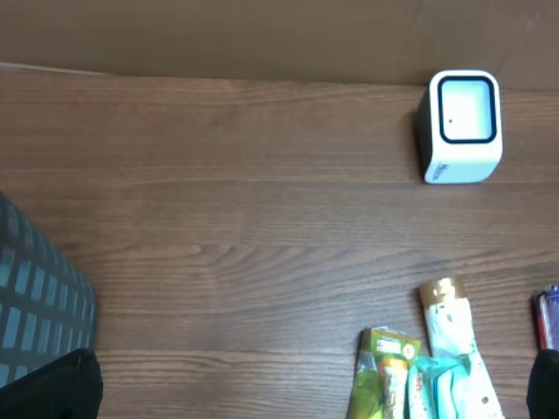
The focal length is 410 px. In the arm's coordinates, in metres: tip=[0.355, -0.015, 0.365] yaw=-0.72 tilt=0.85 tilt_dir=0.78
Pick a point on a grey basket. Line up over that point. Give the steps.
Grey basket: pixel (0, 306)
Spot straight below the gripper: (280, 392)
Gap right in the picture ≈ -0.183 m
Gap up in the picture ≈ 0.047 m
Picture right, in the arm's axes = (cos(yaw), sin(yaw)) = (cos(-0.72), sin(-0.72)) = (0.752, -0.659)
Picture up, in the arm's axes = (-sin(yaw), cos(yaw)) = (0.659, 0.752)
Move = gap right · picture right + gap up · picture up = -0.183 · (0.752, -0.659) + 0.047 · (0.659, 0.752) = (-0.107, 0.156) m
New position = tip + move = (0.355, -0.015) + (-0.107, 0.156) = (0.248, 0.141) m
Distance to move = √((-0.107)² + 0.156²) = 0.189 m
Lined up before moving (within 0.02 m)? 0.189 ≥ 0.02, so no
